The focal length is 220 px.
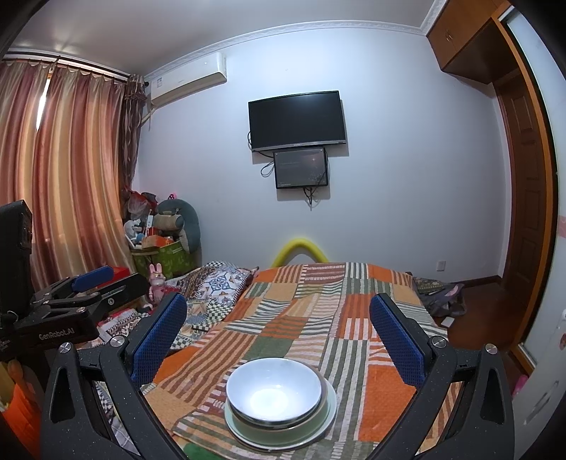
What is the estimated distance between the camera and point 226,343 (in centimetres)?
54.4

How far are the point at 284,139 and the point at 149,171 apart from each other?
1466 mm

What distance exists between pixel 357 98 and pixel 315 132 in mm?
481

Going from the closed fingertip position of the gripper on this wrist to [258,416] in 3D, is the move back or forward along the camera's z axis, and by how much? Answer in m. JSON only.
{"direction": "forward", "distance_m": 0.083}

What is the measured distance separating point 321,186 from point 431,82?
4.801 ft

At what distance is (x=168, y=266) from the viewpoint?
5.289 ft

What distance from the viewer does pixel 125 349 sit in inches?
2.44

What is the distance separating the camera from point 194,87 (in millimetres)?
1643

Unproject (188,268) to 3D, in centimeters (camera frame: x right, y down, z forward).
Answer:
(-78.1, 29.1, 179.7)

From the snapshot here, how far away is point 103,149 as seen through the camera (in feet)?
4.514

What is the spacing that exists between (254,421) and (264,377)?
0.337 feet

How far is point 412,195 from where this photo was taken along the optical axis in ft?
4.851

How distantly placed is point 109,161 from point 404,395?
7.793 feet

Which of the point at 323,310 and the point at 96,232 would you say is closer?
the point at 323,310

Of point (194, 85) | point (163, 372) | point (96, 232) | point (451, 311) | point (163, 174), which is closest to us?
point (163, 372)

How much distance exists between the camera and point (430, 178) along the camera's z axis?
140.8 cm

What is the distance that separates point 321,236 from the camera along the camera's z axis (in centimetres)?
171.2

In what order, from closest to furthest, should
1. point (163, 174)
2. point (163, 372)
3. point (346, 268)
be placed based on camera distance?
point (163, 372) < point (346, 268) < point (163, 174)

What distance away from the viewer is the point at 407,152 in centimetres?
141.2

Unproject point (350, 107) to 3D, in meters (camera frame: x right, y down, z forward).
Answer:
(0.575, -1.003, 1.437)

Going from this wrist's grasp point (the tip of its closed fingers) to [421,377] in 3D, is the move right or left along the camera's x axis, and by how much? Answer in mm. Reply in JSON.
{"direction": "right", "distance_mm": 55}

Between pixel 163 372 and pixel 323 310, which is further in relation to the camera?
pixel 323 310

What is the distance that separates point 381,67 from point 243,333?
208.0 cm

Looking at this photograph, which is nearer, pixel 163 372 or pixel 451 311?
pixel 163 372

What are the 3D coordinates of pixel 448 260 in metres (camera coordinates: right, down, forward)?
(1.530, 0.227, 1.508)

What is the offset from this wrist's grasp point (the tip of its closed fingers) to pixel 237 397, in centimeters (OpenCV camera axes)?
(-5.9, 20.0, 12.2)

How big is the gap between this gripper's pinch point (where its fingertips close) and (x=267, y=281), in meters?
0.891
